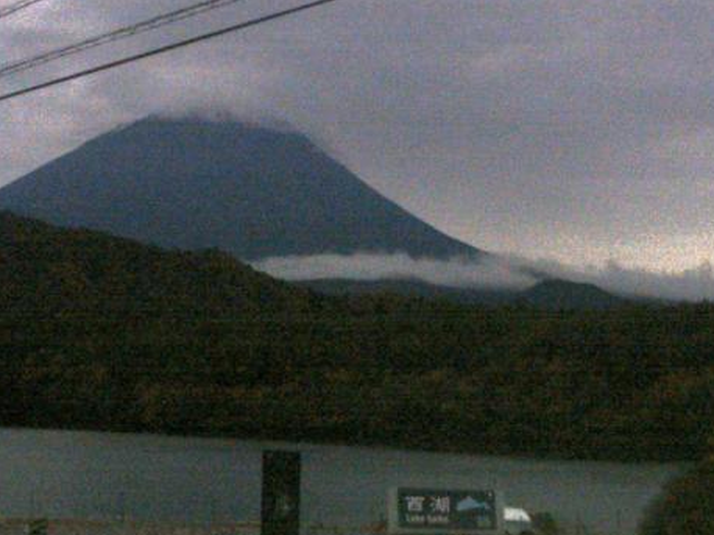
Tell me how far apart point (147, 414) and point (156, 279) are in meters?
4.42

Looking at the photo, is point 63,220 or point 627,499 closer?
point 627,499

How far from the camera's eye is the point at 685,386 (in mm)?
34380

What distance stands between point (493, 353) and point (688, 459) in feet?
19.2

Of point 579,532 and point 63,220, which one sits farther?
point 63,220

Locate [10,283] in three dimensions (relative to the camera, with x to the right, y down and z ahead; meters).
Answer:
(-9.84, 0.44, 35.82)

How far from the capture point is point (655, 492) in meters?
33.0

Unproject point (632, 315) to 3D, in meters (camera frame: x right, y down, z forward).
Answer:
(8.04, 1.41, 36.85)

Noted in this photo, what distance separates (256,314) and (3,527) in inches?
488

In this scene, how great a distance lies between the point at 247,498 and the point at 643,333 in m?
12.0

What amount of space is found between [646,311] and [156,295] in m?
14.5

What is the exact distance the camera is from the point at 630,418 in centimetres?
3456

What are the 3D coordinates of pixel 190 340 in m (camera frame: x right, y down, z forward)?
(-4.82, 2.13, 36.71)

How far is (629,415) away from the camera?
34.7 metres

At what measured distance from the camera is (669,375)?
3444 cm

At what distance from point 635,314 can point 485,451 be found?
22.5 feet

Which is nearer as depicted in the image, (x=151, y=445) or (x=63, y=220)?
(x=151, y=445)

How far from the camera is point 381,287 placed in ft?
133

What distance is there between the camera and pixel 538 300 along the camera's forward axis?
39446 millimetres

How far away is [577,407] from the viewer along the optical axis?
34.5 m

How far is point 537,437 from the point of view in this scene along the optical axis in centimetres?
3351
